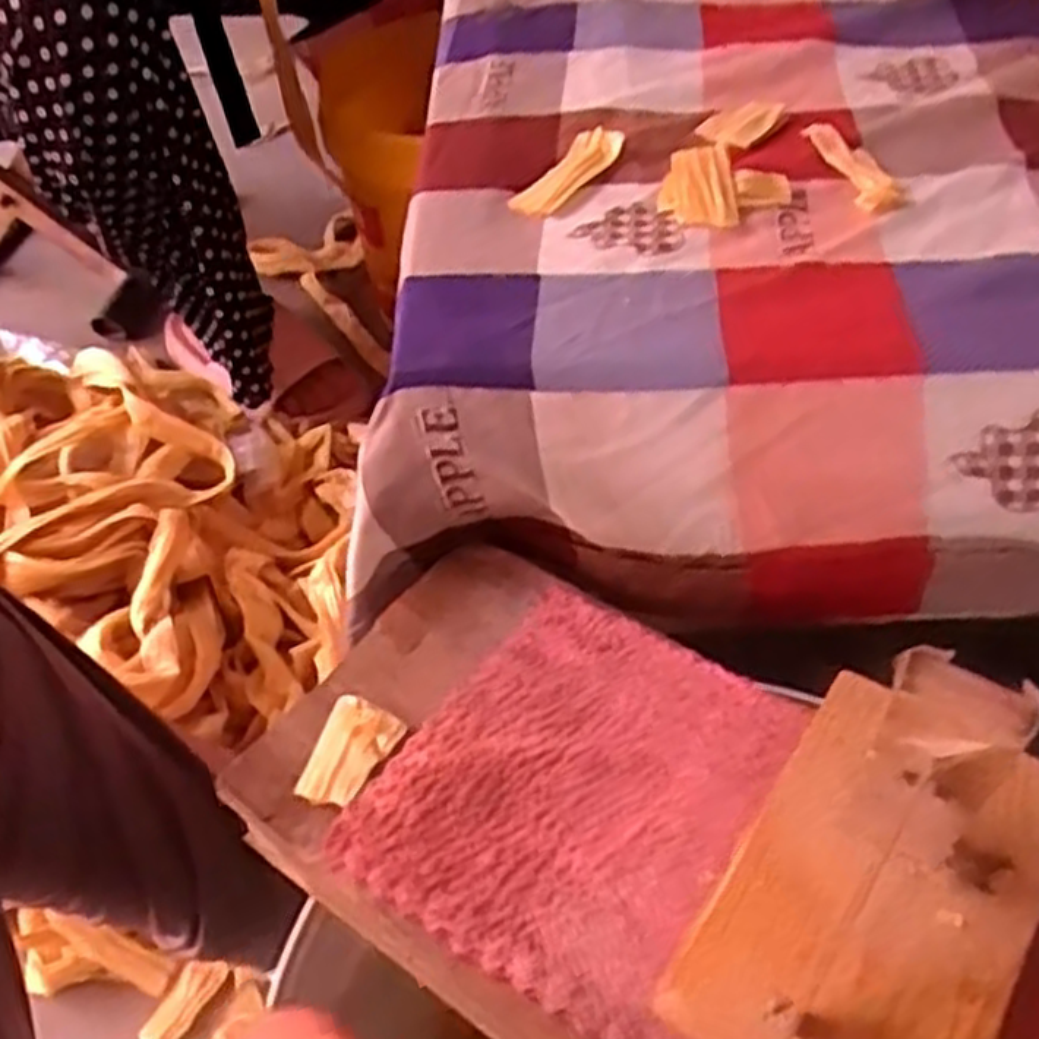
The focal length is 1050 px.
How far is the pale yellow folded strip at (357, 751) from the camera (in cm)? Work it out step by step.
Edge pixels: (375, 705), (321, 806)
Physical span ≈ 4.5 cm
Span in pixels = √((375 − 321)² + (806 − 705)²) = 115 px
Distance = focal length × physical span / span in pixels = 1050 × 4.5 / 115 = 41.1 cm
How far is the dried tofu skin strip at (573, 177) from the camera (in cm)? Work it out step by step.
Edge pixels: (519, 213), (618, 130)
Physical span ≈ 6.3 cm
Span in pixels = √((618 − 519)² + (213 − 130)²) = 129 px
Distance = focal length × physical span / span in pixels = 1050 × 6.3 / 129 = 51.3 cm
